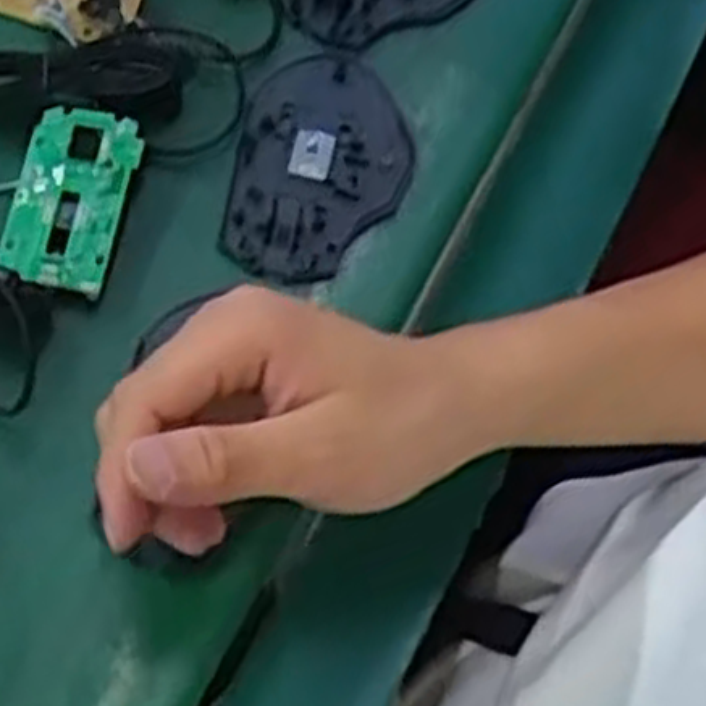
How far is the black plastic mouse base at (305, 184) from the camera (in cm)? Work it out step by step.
Edge pixels: (318, 54), (316, 283)
Real size: about 9.5 cm
Size in the image = sqrt((318 - 316)^2 + (283 - 54)^2) = 229 px
Focal length: about 1250 px
Depth = focal length * real size / size in the image = 1250 * 9.5 / 229 = 51.9 cm
